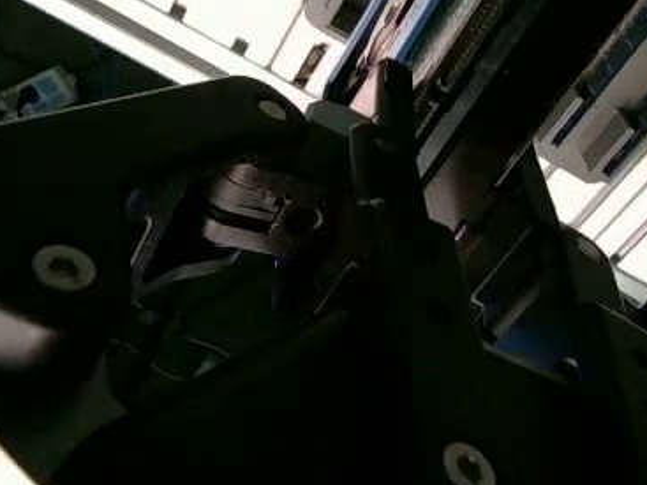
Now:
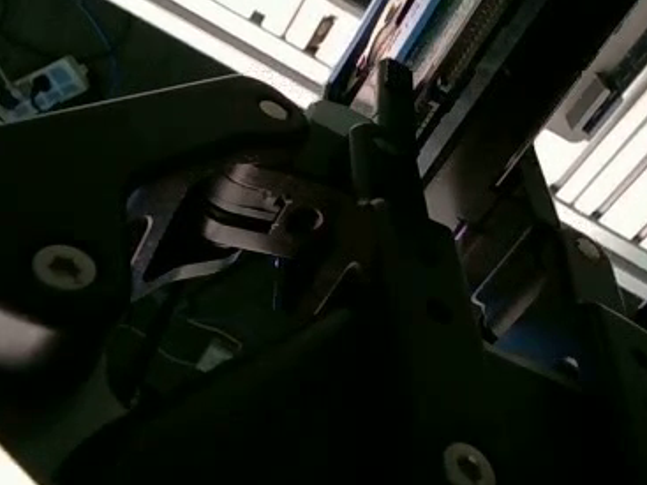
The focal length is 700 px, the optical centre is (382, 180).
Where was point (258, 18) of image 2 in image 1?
[241, 46]
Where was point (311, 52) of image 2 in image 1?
[300, 84]
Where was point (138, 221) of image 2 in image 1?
on the gripper
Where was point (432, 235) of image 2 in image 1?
on the gripper
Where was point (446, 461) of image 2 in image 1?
on the gripper
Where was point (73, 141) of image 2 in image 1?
on the gripper
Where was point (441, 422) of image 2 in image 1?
on the gripper
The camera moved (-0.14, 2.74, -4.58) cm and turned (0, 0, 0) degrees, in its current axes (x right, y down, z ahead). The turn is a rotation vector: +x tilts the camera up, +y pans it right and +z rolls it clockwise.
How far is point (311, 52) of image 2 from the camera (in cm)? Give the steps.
Same point in image 1: (300, 84)
Lens distortion: small
Corrected for the turn = (300, 84) rotated by (0, 0, 0) degrees = (300, 84)
Shift in y = 84 − 52 = 32 px
Pixels from centre = 84 − 180 = -96 px
Depth = (focal length × move down − pixels from centre × move ahead) ÷ shift = (700 × 2.74 − (-96) × (-4.58)) ÷ 32 = (1918 − 439.68) ÷ 32 = 1478.32 ÷ 32 = 46.2 cm
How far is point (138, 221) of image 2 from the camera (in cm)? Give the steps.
Same point in image 1: it moves with the camera, so can't triangulate
Depth by eye ≈ 9.2 cm
